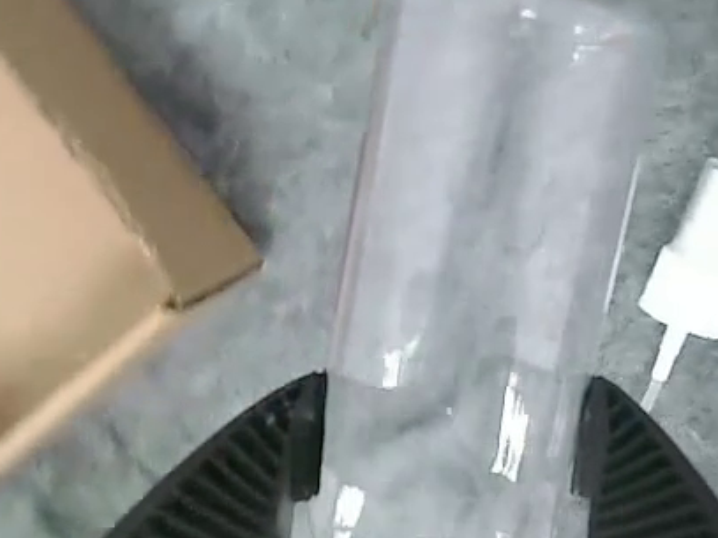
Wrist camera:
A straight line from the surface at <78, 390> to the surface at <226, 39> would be 0.106 m long.
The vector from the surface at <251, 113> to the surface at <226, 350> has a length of 0.076 m.
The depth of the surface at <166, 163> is 0.236 m.
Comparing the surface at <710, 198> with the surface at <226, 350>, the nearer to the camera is the surface at <710, 198>.
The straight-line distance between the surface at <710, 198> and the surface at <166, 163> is 0.150 m.
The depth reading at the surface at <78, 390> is 0.208 m.
